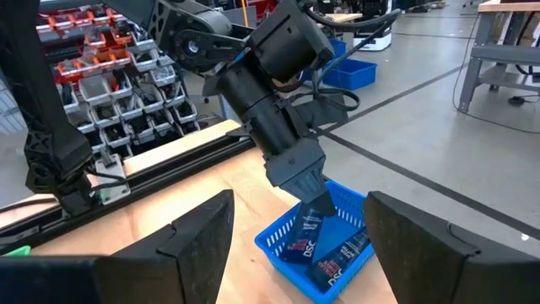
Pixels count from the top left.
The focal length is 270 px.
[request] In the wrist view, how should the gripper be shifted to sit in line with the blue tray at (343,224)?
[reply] right 9.7 cm and down 18.4 cm
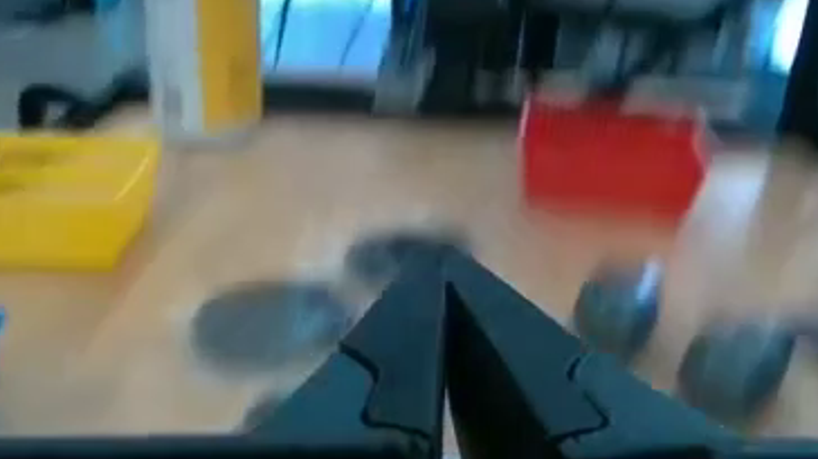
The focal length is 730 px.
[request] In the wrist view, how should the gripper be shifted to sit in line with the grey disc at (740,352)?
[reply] right 17.8 cm and down 16.5 cm
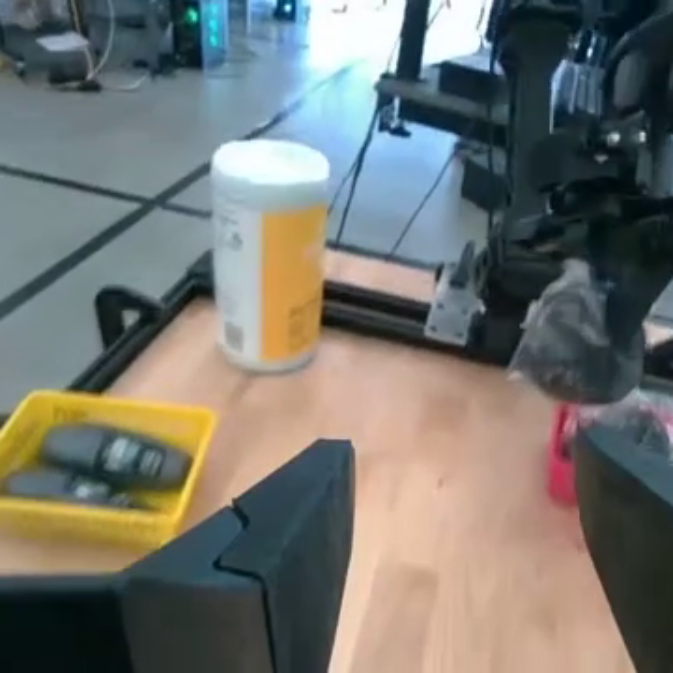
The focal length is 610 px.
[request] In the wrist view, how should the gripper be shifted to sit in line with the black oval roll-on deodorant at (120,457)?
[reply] left 23.5 cm and down 19.1 cm
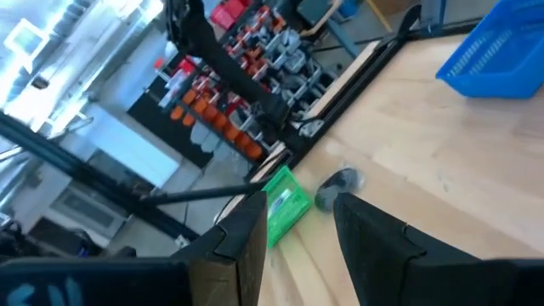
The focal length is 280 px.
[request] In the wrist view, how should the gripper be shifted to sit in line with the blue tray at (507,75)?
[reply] right 25.9 cm and up 3.2 cm
